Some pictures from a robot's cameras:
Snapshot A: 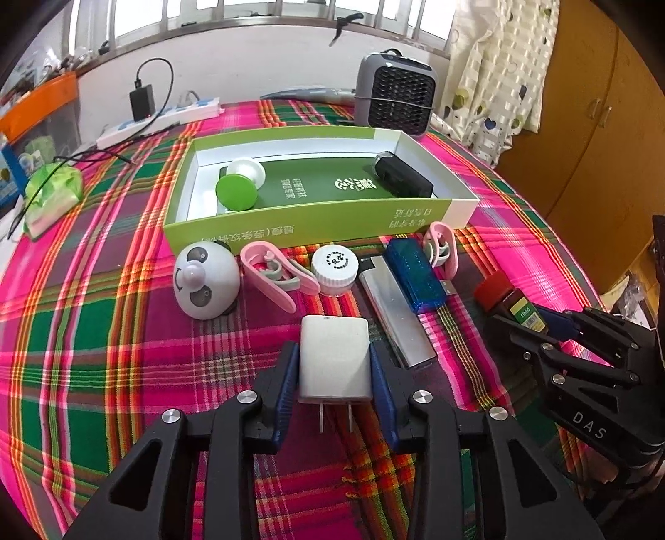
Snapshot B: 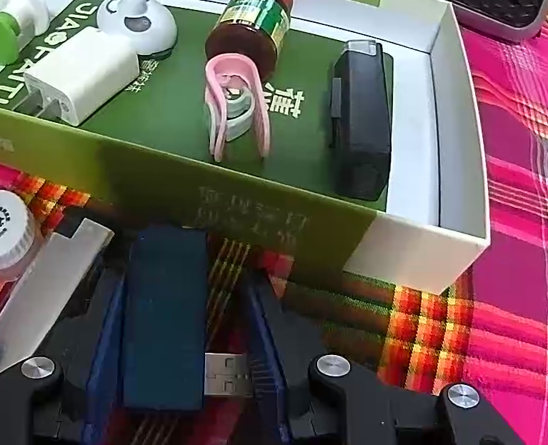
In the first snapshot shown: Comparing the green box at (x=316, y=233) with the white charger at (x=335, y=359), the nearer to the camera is the white charger.
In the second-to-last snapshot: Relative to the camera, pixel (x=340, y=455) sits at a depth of 0.098 metres.
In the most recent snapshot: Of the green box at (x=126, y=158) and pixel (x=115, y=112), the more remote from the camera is pixel (x=115, y=112).
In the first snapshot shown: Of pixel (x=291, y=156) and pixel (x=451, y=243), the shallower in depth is pixel (x=451, y=243).
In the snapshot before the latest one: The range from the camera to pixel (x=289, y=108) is 0.396 metres.
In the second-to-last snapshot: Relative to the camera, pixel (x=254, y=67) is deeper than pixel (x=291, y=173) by 0.210 metres.
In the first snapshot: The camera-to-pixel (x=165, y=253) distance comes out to 0.154 metres.
